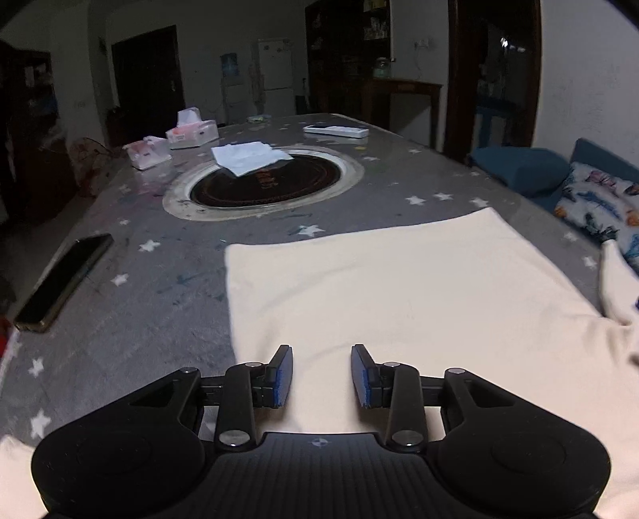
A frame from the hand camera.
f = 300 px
From the viewpoint of this photo, point (102, 293) is 0.2 metres away.
As far as I can tell, point (436, 42) is 1.7 metres from the camera.
From point (102, 293) to point (248, 41) it is 4.9 metres.
Measured from the camera, the farther of point (427, 172) and point (463, 146) is point (463, 146).
Measured point to point, point (463, 146) and point (243, 115) are 3.4 metres apart.
Looking through the camera, point (243, 115) is about 4.0 metres away.
Point (248, 41) lies at roughly 3.3 metres from the camera.
As the crow flies, point (427, 172) to point (436, 42) is 2.4 metres.
